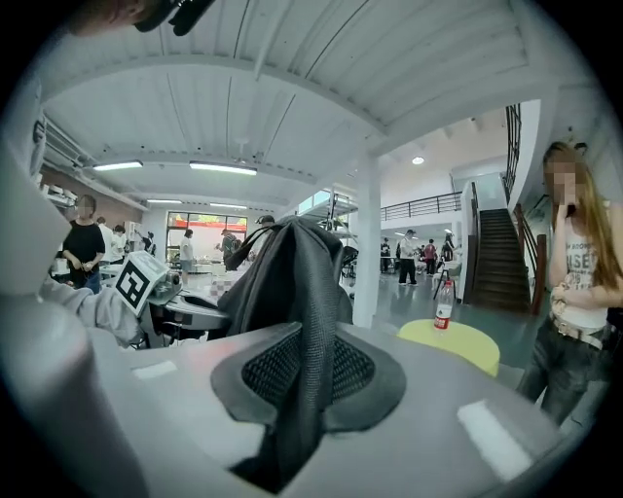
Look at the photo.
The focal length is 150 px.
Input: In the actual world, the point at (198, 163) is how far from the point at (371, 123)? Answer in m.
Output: Somewhere around 2.57 m.
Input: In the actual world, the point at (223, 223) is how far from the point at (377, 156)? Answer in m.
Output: Somewhere around 5.46 m.
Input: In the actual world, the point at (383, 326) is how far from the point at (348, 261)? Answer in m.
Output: Somewhere around 0.97 m.
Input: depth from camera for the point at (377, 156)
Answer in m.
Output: I'd say 1.83 m.
